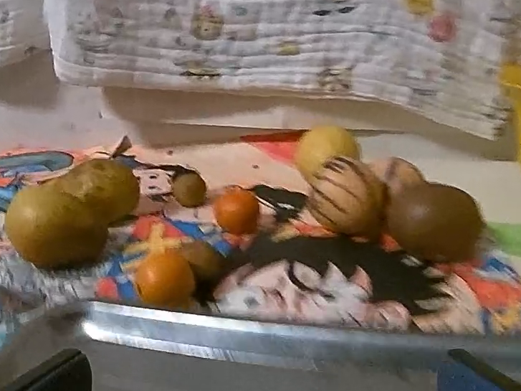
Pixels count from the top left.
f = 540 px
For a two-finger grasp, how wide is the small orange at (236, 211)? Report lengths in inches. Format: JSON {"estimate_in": 1.3}
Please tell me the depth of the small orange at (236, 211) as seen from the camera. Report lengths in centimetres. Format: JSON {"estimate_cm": 38.0}
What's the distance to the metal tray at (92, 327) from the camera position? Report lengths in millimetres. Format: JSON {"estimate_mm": 282}
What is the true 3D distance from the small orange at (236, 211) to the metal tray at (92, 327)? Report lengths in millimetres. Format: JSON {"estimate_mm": 140}
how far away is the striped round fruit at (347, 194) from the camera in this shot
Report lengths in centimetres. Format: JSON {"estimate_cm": 35.8}
